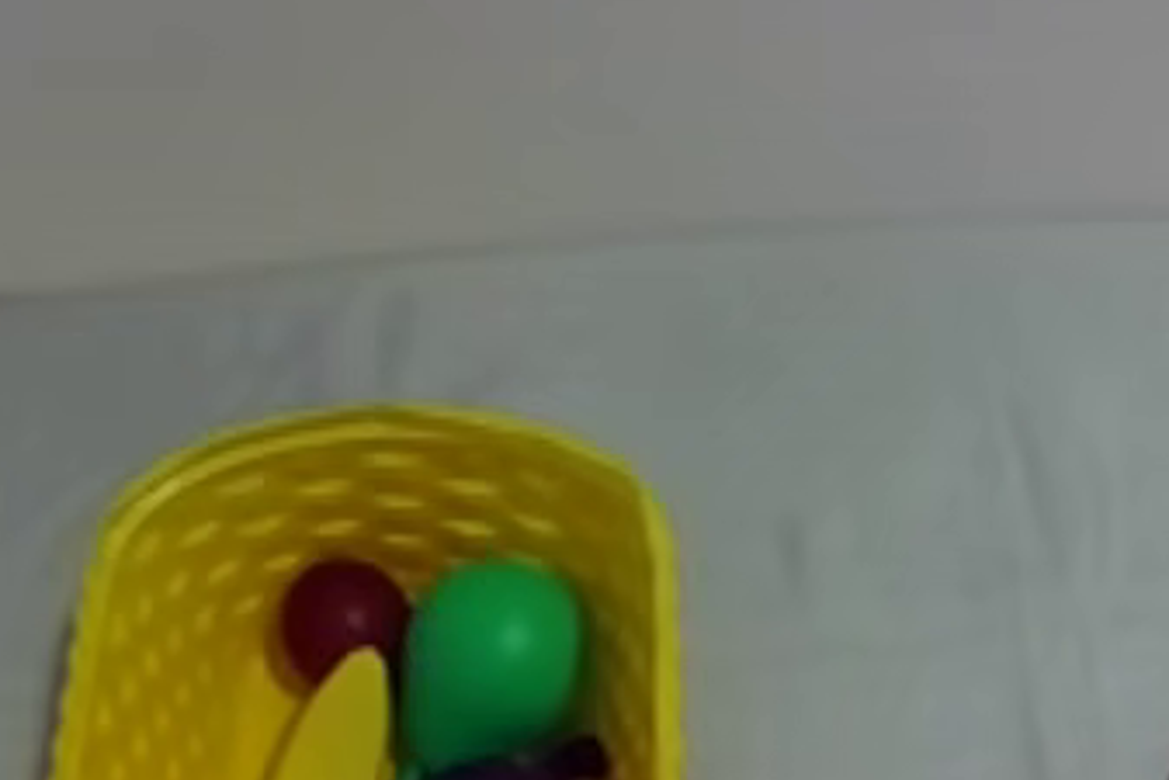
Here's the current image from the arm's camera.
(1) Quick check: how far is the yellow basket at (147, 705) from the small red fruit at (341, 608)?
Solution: Estimated: 83 mm.
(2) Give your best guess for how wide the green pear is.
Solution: I'd say 63 mm.
